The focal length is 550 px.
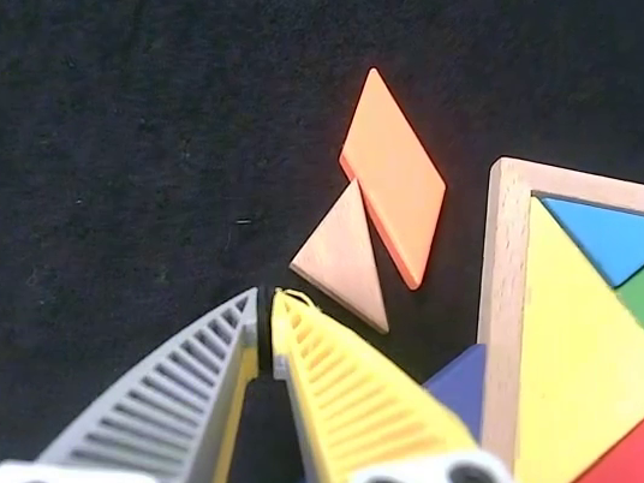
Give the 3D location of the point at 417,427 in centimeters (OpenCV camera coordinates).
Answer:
(1.5, 2.9, 8.9)

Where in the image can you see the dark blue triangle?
(458, 385)

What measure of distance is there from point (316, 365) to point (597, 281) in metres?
0.106

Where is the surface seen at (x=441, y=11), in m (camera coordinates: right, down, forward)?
(0.044, -0.085, 0.202)

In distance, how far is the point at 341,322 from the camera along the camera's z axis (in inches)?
6.46

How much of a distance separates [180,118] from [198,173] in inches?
0.82

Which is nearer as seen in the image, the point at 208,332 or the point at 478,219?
the point at 208,332

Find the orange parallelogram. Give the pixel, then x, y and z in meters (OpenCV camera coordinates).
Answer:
[397, 174], at (0.024, -0.021, 0.173)

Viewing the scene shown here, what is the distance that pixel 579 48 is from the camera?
204mm

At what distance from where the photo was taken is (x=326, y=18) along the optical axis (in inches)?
7.68

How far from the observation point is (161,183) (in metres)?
0.170

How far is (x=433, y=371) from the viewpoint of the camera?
164 millimetres

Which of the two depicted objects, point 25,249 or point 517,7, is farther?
point 517,7

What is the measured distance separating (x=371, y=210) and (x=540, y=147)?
6.6 cm

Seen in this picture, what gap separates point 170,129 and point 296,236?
0.055 metres

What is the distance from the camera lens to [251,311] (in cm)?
12.5

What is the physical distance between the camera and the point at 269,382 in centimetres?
15.7

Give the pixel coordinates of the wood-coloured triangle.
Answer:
(346, 258)

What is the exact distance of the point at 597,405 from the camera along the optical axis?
15.9 cm
